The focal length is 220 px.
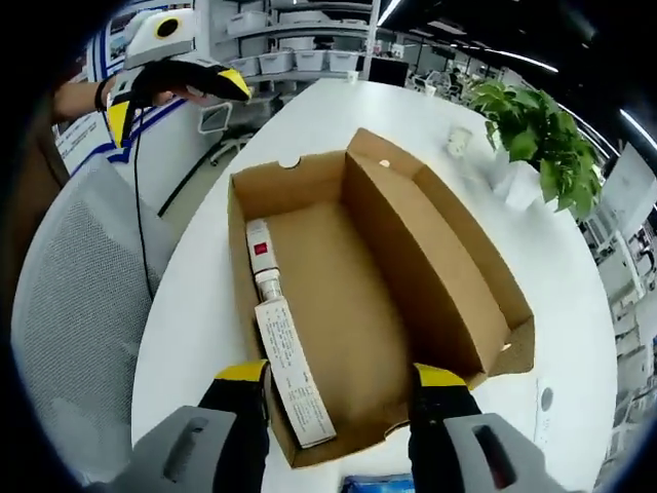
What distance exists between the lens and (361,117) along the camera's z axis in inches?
22.15

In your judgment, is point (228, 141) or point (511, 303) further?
point (228, 141)

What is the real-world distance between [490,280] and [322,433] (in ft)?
0.881

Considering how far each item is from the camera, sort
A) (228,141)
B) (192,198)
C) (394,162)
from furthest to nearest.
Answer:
(228,141), (192,198), (394,162)

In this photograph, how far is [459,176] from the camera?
1.401 feet

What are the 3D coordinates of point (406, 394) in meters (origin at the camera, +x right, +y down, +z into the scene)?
(0.068, 0.134, 0.187)

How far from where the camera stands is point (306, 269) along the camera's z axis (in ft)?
0.841

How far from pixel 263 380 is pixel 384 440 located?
0.083 metres

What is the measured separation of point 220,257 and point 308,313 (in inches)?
5.69

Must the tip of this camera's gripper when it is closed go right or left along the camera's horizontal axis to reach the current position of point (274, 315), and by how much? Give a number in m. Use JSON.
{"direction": "left", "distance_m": 0.062}

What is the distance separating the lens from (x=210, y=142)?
5.291ft

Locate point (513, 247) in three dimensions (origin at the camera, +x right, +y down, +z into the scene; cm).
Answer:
(34.0, -3.4, 32.4)

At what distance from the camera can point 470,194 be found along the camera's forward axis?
391mm

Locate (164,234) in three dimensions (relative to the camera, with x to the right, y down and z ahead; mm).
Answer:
(-269, -46, 251)

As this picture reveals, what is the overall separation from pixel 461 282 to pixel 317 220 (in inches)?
8.00

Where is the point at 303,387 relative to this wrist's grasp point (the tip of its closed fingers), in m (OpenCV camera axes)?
(-0.037, 0.032, 0.007)

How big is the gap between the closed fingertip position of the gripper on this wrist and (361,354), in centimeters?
9.0

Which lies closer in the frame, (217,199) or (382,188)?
(382,188)

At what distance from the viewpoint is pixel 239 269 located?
178 millimetres

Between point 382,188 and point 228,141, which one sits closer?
point 382,188

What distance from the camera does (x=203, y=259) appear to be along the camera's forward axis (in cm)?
25.5

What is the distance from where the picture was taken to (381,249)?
24.7 cm

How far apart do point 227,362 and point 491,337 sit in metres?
0.267

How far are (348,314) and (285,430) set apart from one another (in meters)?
0.138

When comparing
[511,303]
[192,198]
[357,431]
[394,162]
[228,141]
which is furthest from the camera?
[228,141]

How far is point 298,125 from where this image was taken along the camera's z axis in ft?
1.626

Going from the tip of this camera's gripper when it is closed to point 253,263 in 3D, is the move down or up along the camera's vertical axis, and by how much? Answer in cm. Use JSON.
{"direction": "up", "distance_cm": 5.7}
